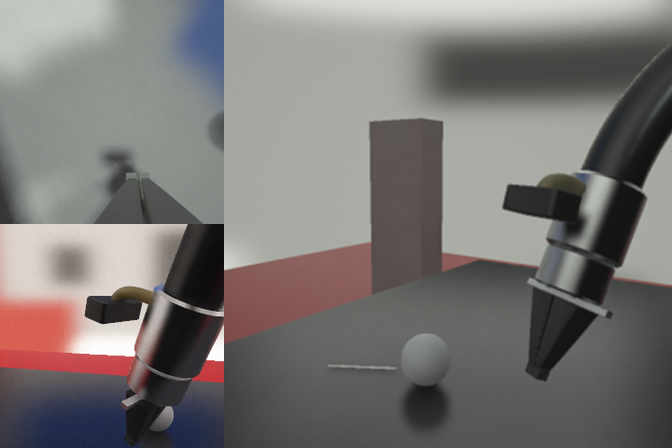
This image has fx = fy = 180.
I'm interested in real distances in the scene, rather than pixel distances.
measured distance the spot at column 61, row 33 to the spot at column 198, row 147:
0.22 m
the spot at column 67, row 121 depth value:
0.21 m
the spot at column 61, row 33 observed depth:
0.24 m
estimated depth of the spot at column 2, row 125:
0.21 m
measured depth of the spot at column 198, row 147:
0.20 m
